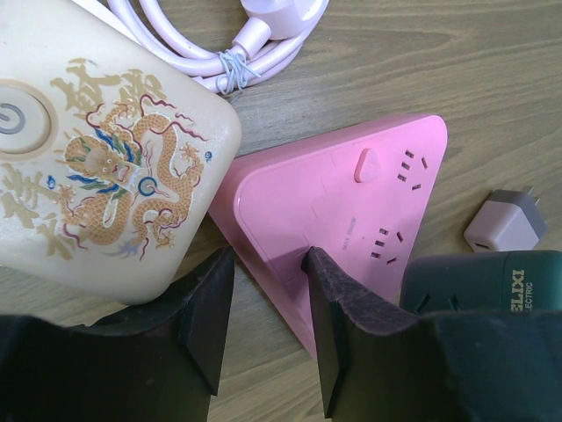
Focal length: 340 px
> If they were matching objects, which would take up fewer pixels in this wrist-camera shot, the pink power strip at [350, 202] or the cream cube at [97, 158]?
the pink power strip
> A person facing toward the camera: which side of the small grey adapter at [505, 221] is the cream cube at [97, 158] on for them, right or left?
right
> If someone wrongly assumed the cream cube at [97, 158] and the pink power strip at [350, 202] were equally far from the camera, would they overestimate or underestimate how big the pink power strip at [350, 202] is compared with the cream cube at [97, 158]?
underestimate
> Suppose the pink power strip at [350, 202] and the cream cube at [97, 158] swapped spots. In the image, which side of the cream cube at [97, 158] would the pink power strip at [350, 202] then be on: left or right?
left
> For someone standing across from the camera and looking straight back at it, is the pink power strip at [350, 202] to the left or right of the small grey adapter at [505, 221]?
right
